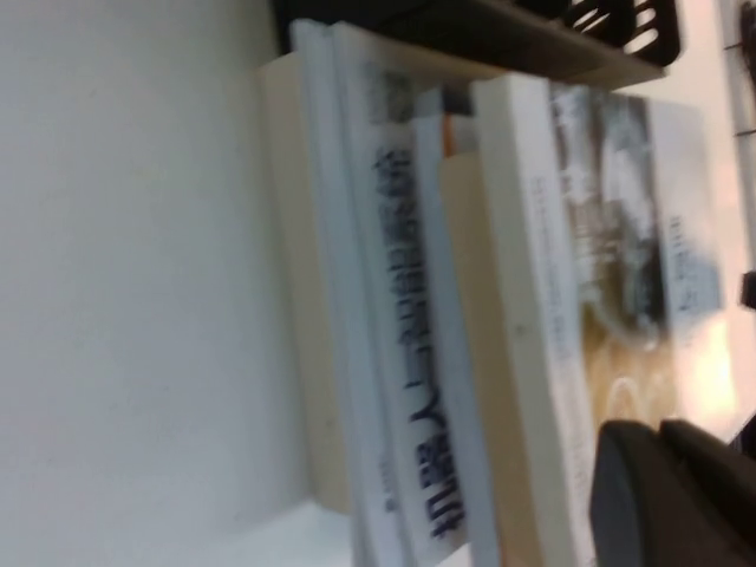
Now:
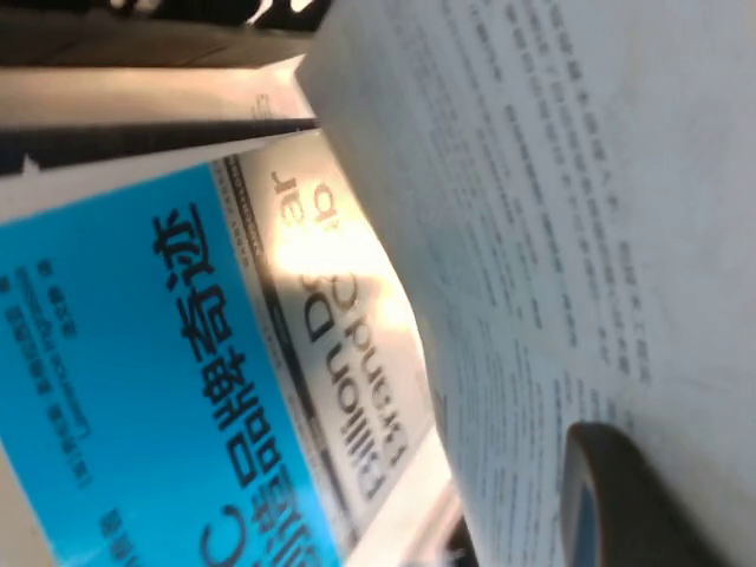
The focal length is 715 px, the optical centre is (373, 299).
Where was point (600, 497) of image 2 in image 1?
on the gripper
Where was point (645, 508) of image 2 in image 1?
on the gripper
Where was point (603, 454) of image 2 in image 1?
on the gripper
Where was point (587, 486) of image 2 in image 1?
on the gripper
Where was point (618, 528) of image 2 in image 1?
on the gripper
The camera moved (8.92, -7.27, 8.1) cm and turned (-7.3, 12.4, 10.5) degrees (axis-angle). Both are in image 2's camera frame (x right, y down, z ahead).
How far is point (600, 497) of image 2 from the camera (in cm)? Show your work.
In image 1: it moves with the camera, so can't triangulate
Estimated depth ≈ 8.7 cm
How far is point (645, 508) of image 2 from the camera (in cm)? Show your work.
In image 1: it moves with the camera, so can't triangulate
Estimated depth ≈ 8.4 cm
